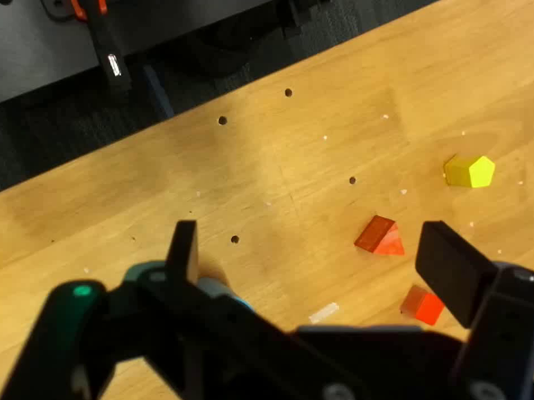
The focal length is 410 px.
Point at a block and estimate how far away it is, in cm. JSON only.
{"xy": [469, 170], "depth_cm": 49.4}
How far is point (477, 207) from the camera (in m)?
0.563
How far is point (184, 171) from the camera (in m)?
0.441
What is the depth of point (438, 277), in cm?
14.7
